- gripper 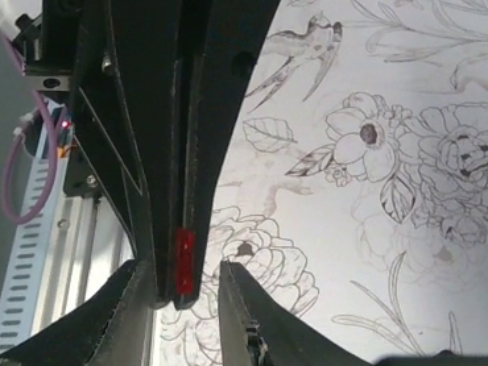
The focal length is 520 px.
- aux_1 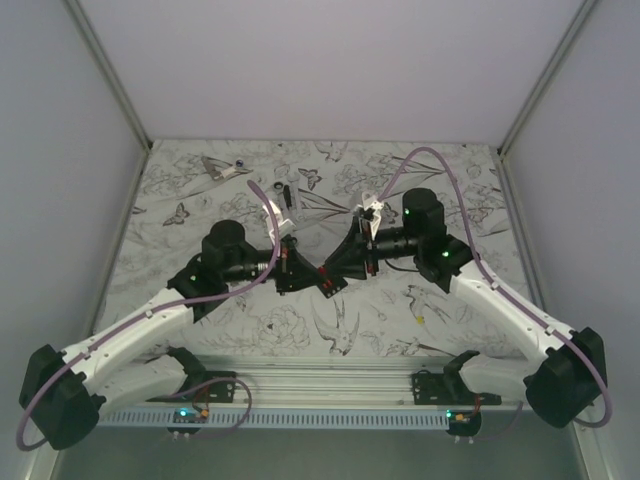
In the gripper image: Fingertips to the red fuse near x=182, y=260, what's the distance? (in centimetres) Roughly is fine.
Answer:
2 cm
